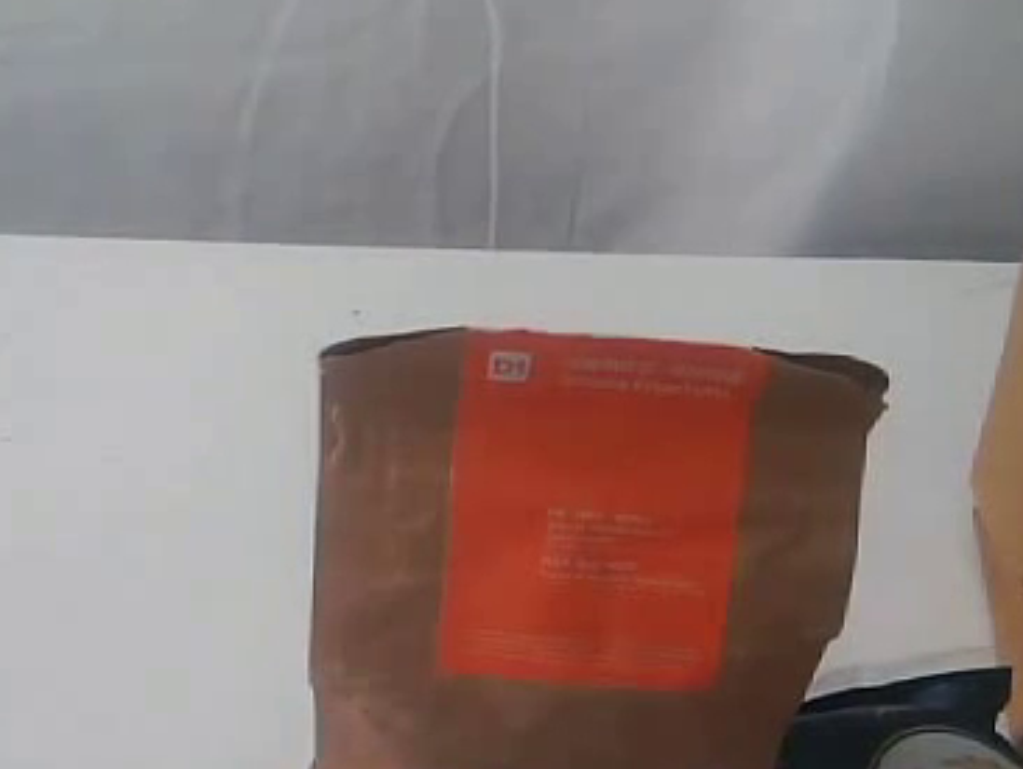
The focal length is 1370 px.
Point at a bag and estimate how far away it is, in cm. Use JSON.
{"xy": [585, 538], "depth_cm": 30.8}
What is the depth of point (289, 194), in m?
0.786
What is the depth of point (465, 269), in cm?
72.7
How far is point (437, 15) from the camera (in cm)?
73.1
